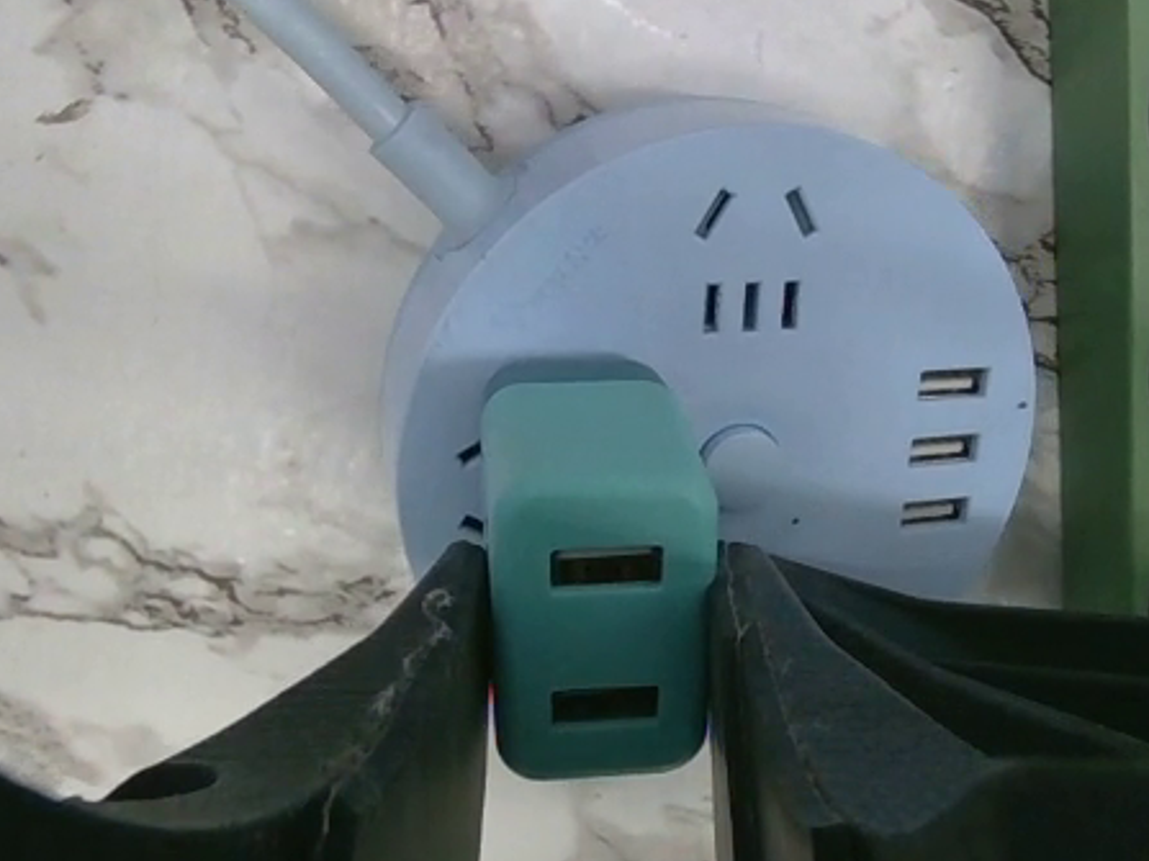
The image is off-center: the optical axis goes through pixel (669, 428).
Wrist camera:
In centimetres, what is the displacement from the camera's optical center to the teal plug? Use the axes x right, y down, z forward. (-0.8, 0.9, 12.9)
